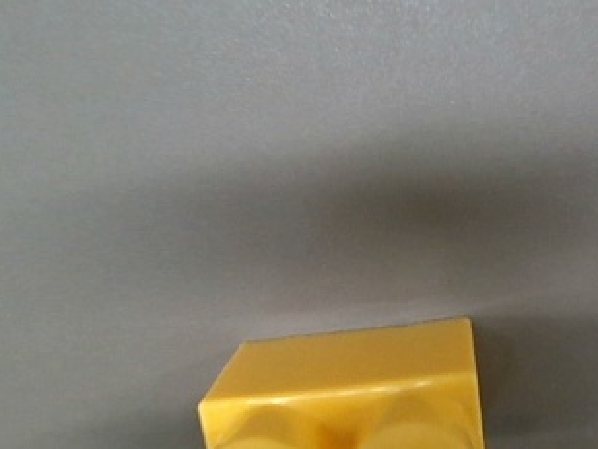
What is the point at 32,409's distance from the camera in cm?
22.0

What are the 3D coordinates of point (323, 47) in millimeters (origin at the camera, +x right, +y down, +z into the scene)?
(6, -44, 187)

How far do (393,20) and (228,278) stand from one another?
3.10 inches

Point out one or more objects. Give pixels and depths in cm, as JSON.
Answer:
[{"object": "yellow block", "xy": [356, 426], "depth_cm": 17.1}]

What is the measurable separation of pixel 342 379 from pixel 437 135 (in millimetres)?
64

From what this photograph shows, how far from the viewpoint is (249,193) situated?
0.197 m

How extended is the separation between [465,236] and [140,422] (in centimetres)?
10.2

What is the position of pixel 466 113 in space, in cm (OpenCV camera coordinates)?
(4.2, -2.8, 18.4)

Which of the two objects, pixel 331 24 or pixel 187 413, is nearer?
pixel 331 24

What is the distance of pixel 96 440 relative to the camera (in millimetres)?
219

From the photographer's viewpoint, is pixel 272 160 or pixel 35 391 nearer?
pixel 272 160

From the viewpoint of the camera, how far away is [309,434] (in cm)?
16.6

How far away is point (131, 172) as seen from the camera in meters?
0.201

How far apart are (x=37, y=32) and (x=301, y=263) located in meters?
0.087

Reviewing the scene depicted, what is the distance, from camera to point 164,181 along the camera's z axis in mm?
200

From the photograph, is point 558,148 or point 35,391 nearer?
point 558,148

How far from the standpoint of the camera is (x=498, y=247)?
19.0cm

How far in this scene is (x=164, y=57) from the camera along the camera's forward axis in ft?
0.635
